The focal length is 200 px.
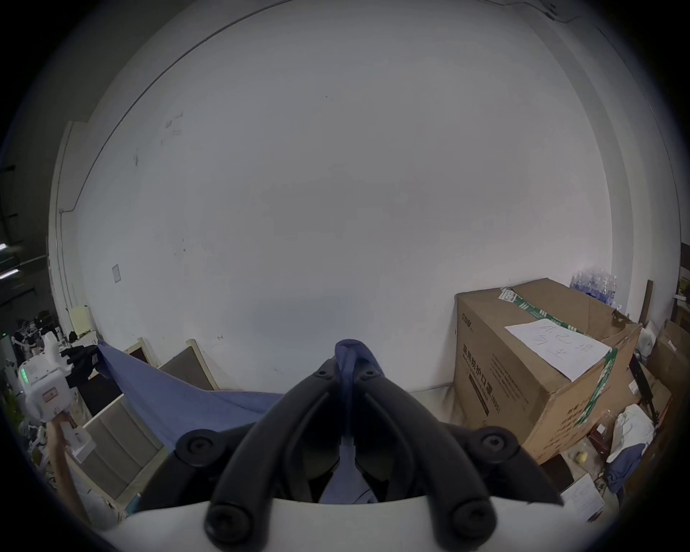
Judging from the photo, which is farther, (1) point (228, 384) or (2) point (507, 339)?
(1) point (228, 384)

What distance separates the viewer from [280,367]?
100.3 centimetres

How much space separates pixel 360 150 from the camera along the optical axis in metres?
0.711

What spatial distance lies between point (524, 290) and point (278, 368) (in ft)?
4.173

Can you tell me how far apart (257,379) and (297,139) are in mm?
1283

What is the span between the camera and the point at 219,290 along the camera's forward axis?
950mm

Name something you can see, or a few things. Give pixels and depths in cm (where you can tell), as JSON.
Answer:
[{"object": "large brown cardboard box", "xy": [523, 373]}, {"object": "white paper sheet", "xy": [559, 346]}, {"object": "plain white wall", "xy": [336, 187], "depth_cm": 76.1}]

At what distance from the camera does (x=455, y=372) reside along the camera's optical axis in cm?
85.4

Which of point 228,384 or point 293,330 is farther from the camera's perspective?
point 228,384

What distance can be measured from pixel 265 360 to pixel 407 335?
75.7 centimetres

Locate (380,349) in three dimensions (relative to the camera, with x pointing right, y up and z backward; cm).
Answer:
(16.3, -33.9, -89.9)

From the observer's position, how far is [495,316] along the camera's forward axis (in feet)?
1.832

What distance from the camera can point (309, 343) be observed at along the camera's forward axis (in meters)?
0.940

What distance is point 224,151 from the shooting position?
780mm

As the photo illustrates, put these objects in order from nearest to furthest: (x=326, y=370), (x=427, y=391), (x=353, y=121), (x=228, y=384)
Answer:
(x=326, y=370)
(x=353, y=121)
(x=427, y=391)
(x=228, y=384)

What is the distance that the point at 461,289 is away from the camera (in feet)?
2.564

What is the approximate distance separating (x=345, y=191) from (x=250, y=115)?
0.642 meters

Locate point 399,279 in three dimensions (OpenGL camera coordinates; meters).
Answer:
(0.222, -0.012, -0.812)
